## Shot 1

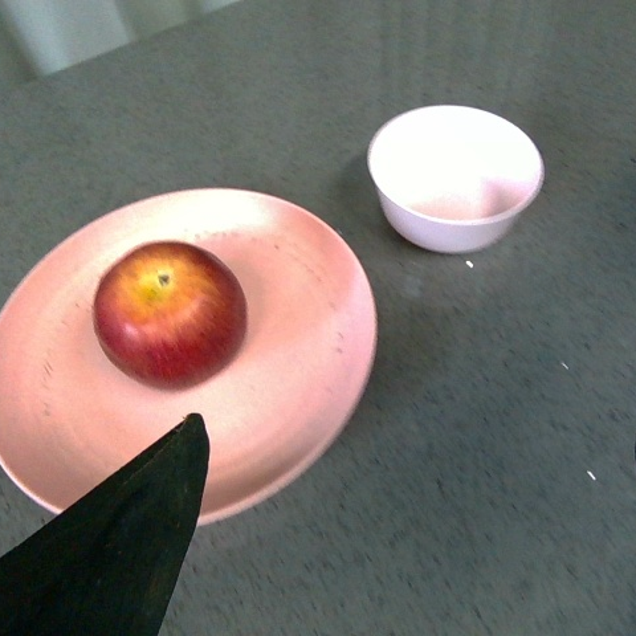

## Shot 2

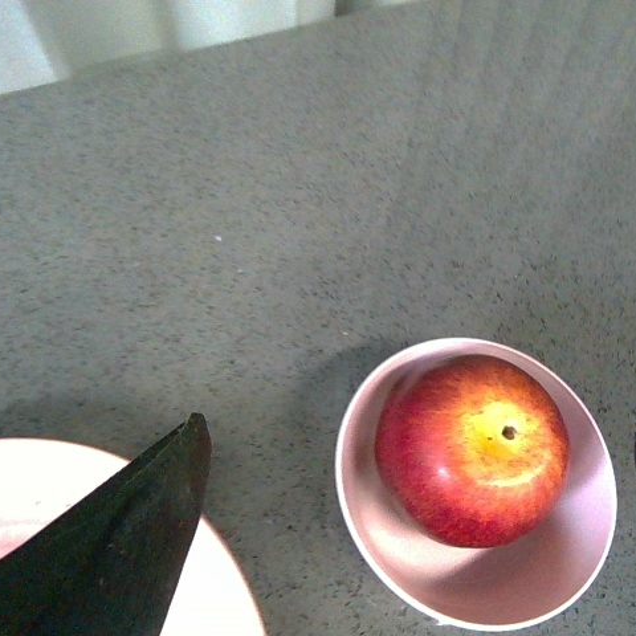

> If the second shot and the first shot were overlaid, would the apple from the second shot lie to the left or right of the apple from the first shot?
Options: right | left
right
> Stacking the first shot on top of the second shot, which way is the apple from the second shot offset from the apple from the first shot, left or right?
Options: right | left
right
